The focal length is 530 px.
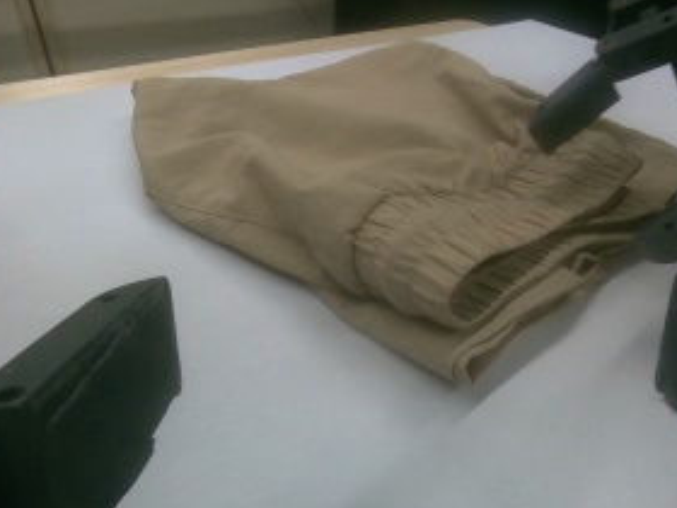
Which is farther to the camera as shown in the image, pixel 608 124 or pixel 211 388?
pixel 608 124

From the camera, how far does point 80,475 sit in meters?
0.066

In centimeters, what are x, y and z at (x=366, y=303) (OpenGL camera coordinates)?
(1.1, -1.9, -20.4)

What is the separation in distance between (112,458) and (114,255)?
180 mm

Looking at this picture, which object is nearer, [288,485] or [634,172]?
[288,485]

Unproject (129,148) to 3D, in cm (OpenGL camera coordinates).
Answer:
(-12.3, 6.2, -31.8)

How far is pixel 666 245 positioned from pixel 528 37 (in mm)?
477

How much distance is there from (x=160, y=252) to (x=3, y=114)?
7.46 inches

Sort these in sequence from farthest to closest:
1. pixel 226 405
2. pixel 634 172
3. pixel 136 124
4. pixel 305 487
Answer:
1. pixel 136 124
2. pixel 634 172
3. pixel 226 405
4. pixel 305 487

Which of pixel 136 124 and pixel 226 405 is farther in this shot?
pixel 136 124

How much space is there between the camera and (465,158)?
0.262m

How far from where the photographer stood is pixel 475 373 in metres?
0.176

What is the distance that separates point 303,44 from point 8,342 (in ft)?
1.530

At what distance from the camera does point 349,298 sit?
0.688ft

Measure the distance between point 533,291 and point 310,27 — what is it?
1761 millimetres

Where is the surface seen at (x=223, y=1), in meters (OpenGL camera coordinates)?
(-0.330, 0.732, -1.546)

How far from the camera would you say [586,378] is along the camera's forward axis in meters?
0.190

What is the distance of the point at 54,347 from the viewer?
0.230 ft

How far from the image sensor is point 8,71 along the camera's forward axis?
50.32 inches

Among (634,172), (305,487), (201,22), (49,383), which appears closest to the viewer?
(49,383)

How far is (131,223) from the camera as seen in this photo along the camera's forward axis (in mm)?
257

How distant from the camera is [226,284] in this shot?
8.84 inches

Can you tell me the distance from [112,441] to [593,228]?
8.48 inches
